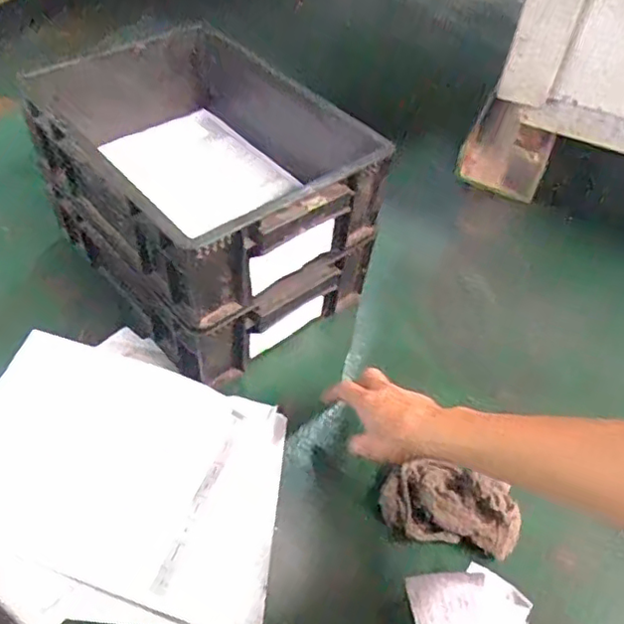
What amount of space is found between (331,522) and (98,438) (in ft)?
0.80

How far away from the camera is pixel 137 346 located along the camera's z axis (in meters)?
0.68

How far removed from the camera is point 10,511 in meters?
0.56

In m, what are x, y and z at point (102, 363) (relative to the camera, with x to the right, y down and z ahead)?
(-0.224, 0.055, 0.650)

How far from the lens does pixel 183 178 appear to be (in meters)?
0.78

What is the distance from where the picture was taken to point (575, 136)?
73.7 cm

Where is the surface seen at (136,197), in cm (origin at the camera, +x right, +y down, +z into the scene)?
(-15.1, -9.9, 52.1)

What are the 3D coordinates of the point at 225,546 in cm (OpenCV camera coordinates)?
(-7.8, 21.0, 55.0)

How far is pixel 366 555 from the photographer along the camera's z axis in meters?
0.56

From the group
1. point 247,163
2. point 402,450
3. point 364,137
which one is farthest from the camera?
point 247,163

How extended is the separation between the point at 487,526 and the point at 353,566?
0.13 metres

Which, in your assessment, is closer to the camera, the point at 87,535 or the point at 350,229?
the point at 87,535

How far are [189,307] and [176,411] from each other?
0.13 m

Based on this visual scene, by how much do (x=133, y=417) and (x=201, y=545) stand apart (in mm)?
148

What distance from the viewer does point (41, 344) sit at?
0.66m

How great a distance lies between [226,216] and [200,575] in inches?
16.25

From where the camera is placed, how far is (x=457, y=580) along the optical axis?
495mm

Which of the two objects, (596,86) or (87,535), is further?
(596,86)

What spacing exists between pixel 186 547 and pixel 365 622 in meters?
0.17

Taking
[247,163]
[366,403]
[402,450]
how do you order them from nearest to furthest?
[402,450], [366,403], [247,163]

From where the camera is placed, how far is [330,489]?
590mm

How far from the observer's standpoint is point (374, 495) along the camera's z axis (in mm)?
585
